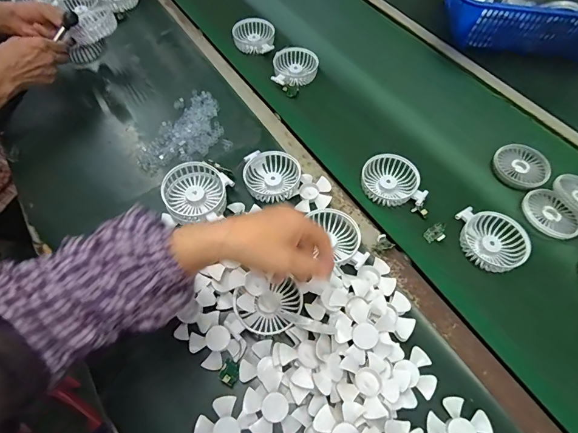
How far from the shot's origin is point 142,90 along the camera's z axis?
0.730 meters

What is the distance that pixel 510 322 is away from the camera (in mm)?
498

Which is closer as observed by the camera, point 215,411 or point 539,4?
point 215,411

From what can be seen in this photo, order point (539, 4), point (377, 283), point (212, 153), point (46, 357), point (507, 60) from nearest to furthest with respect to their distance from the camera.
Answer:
point (46, 357) < point (377, 283) < point (212, 153) < point (539, 4) < point (507, 60)

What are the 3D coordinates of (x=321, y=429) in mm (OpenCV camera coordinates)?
(35, 232, 387)

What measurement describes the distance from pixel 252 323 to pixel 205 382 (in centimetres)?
9.0

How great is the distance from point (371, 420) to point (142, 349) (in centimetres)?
33.1

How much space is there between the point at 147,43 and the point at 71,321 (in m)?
0.726

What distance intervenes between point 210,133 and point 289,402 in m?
0.458

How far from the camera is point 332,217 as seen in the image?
1.765 feet

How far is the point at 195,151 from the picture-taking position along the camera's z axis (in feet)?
2.039

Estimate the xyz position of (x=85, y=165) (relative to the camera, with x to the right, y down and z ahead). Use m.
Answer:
(-0.428, -0.107, 0.746)

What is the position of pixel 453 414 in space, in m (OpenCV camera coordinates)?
(0.193, 0.233, 0.418)

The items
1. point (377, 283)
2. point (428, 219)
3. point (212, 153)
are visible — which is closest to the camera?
point (377, 283)

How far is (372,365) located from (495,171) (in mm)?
413

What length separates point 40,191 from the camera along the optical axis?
2.370 feet

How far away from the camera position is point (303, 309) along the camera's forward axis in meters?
0.453

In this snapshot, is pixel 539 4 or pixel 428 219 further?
pixel 539 4

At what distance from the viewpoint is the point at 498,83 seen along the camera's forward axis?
2.425 ft

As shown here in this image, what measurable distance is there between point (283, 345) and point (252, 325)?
5.6cm

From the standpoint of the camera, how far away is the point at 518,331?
1.619ft

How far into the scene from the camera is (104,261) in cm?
29.0

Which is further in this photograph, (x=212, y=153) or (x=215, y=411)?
(x=212, y=153)
